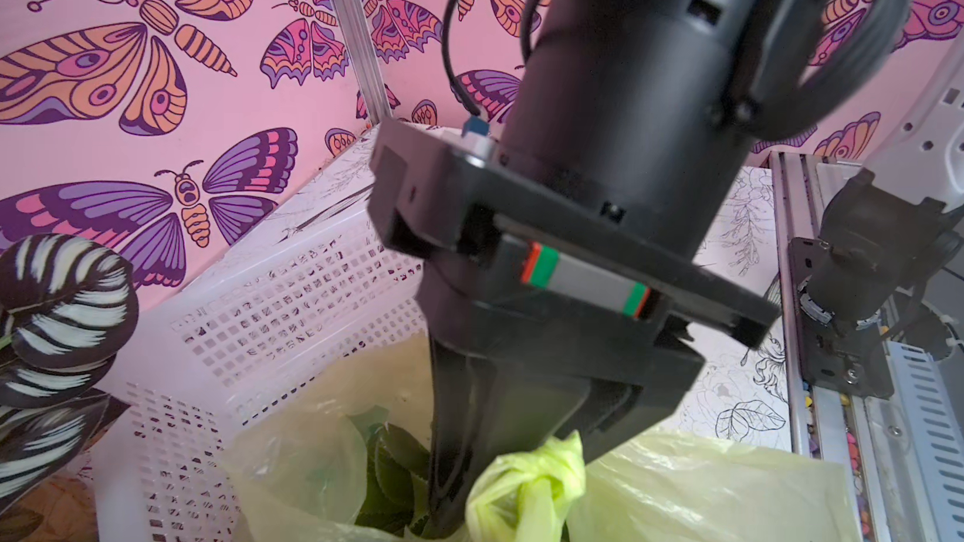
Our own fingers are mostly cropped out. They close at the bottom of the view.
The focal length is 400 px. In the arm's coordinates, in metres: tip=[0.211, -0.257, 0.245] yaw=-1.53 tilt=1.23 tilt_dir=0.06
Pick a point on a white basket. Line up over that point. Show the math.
White basket: pixel (223, 351)
Spot straight below the gripper: (525, 530)
Gap right in the image: about -0.296 m
Gap up in the image: about 0.200 m
Image right, in the arm's axes = (cos(yaw), sin(yaw)) = (cos(-1.53), sin(-1.53)) = (0.041, -0.999)
Image up, in the arm's axes = (-sin(yaw), cos(yaw)) = (0.999, 0.041)
Move = gap right * image right + gap up * image up = -0.296 * (0.041, -0.999) + 0.200 * (0.999, 0.041) = (0.188, 0.304) m
New position = tip + move = (0.211, -0.257) + (0.188, 0.304) = (0.399, 0.047) m
Distance to move = sqrt(0.188^2 + 0.304^2) = 0.357 m
Lined up already (within 0.02 m)? 0.357 >= 0.02, so no
